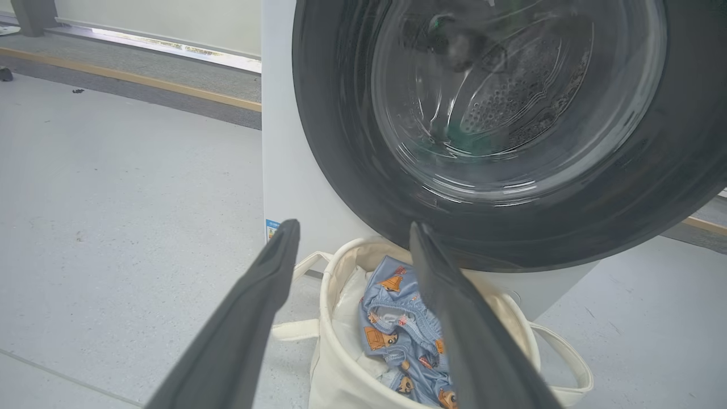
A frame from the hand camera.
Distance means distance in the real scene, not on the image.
Operator: How much is the distance from the spot at (149, 39) to the spot at (291, 355)? Roughly is fine.
Robot: Approx. 1582 millimetres.
Operator: Identify whichever of the spot at (291, 355) and the spot at (91, 201) lies farther from the camera.
Robot: The spot at (91, 201).
Operator: What's the spatial distance between the spot at (154, 366) and the spot at (423, 181)? Roughly is fine.
Robot: Approx. 531 millimetres.
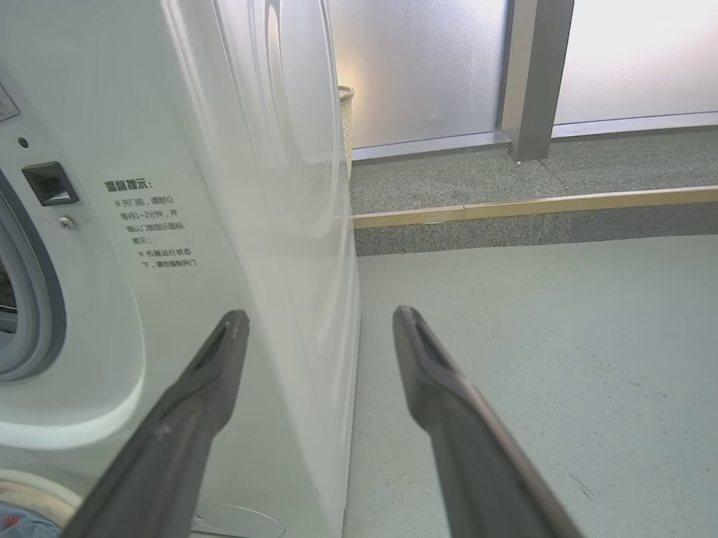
Operator: How much is the distance from the spot at (697, 431) to the spot at (553, 385)? Roughly is fine.
Robot: Approx. 185 millimetres.
Operator: Identify whichever of the spot at (553, 385) and the spot at (559, 87) lies farther from the camera.
Robot: The spot at (559, 87).
Operator: What's the spatial distance between the spot at (559, 87) and the spot at (608, 184)? Roughly is fine.
Robot: Approx. 260 millimetres.
